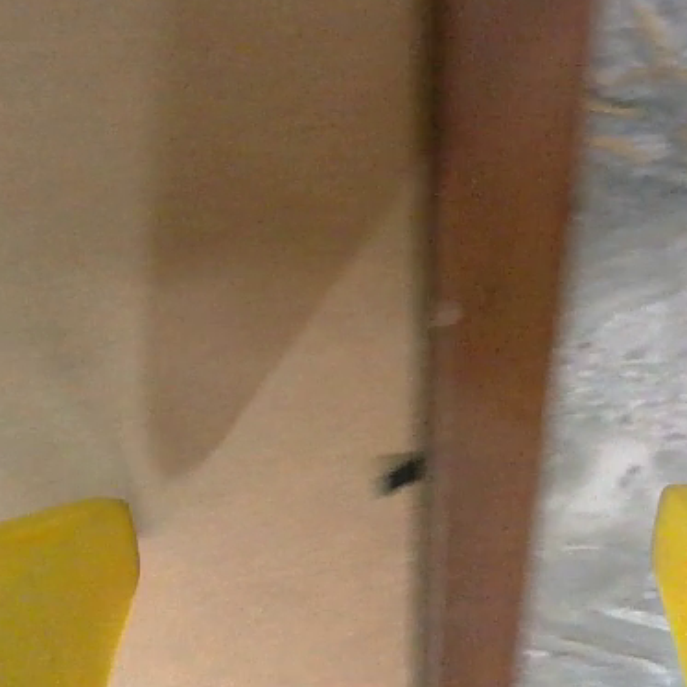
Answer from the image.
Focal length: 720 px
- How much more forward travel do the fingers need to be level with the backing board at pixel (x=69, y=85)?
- In the pointing direction, the distance still to close between the jaws and the backing board at pixel (x=69, y=85) is 10 millimetres.
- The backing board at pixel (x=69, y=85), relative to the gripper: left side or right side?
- Measured against the claw, the backing board at pixel (x=69, y=85) lies left.
